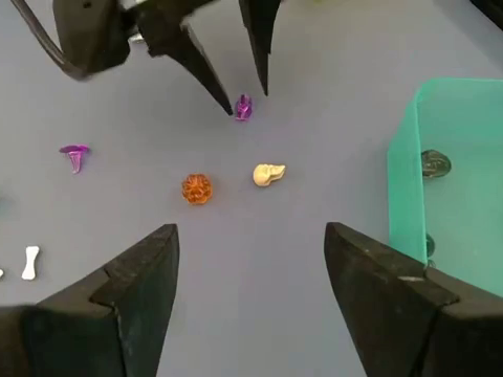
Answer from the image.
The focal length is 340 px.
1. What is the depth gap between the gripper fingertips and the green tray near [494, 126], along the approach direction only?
5 in
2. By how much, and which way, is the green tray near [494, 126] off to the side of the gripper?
Right 7 in
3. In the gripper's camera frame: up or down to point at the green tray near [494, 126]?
Up
